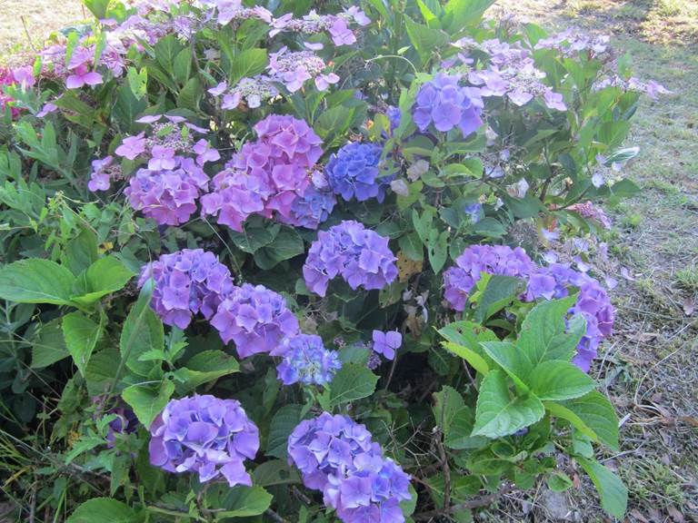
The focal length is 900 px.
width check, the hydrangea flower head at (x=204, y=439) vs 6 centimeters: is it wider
Yes

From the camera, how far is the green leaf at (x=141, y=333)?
The camera is 131 centimeters from the green leaf at (x=141, y=333).

